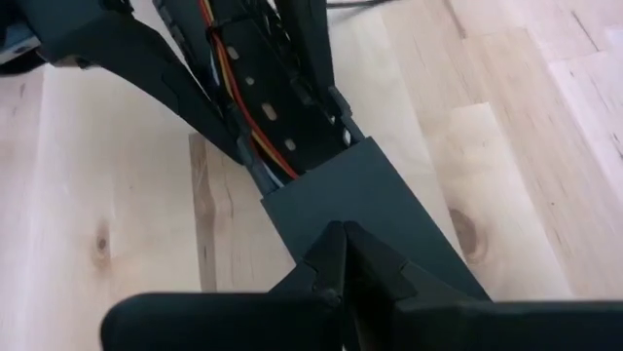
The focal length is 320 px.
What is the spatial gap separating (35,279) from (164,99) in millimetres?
132

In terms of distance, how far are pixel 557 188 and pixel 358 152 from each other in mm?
128

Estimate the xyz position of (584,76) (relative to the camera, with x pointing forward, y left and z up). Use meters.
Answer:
(0.189, -0.165, 0.061)

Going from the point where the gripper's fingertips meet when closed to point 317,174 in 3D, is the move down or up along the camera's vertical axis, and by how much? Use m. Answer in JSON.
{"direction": "up", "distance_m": 0.019}

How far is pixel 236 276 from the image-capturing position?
6.40 inches

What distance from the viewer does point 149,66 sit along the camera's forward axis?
0.387 ft

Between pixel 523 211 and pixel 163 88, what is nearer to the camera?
pixel 163 88

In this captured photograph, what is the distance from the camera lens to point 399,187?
110 millimetres

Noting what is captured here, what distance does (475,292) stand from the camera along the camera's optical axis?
0.096m

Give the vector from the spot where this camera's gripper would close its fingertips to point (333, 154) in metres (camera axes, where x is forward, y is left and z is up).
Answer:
(0.014, 0.003, 0.027)

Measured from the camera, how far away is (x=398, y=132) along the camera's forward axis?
18.5cm

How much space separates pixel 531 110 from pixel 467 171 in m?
0.057

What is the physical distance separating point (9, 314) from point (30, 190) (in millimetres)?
68

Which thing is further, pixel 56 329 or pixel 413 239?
pixel 56 329

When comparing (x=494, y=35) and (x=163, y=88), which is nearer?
(x=163, y=88)

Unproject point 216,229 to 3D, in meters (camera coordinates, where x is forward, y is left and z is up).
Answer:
(0.172, 0.054, -0.029)

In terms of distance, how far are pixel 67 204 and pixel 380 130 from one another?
0.189m

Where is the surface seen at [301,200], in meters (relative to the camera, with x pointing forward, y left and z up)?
(0.110, 0.005, -0.008)

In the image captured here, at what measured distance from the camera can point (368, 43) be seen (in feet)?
0.681

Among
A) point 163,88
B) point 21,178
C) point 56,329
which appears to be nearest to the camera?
point 163,88

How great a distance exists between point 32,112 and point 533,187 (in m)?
0.311

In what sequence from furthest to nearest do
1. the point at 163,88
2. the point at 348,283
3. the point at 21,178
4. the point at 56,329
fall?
the point at 21,178
the point at 56,329
the point at 163,88
the point at 348,283

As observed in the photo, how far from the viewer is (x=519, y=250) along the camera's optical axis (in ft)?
0.520

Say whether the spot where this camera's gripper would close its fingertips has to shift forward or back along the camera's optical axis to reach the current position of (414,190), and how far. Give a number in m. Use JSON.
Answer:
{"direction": "forward", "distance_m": 0.063}

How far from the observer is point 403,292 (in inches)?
2.32

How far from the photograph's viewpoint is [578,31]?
200 mm

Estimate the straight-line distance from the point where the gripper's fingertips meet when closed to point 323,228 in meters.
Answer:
0.008
